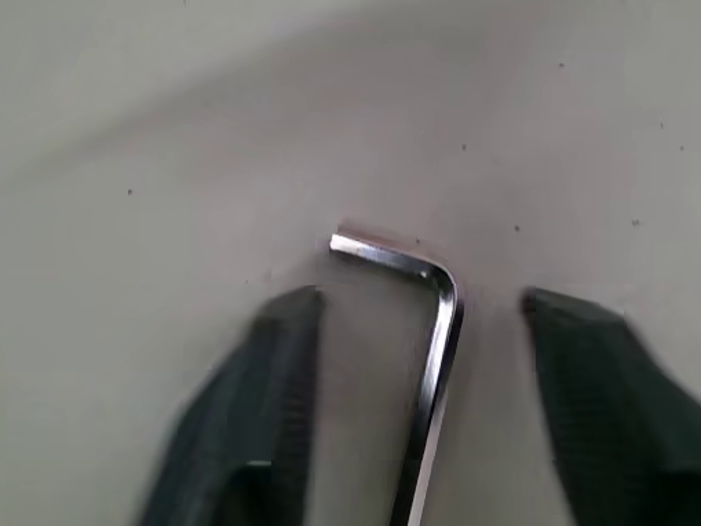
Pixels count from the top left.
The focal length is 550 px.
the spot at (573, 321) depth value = 8.2 centimetres
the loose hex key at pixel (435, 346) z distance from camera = 10.0 centimetres
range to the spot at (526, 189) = 10.6 centimetres
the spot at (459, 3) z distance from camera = 11.3 centimetres
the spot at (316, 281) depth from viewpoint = 10.3 centimetres
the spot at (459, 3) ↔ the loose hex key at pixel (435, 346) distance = 7.2 centimetres
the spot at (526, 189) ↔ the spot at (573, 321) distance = 3.3 centimetres
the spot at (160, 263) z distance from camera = 10.5 centimetres
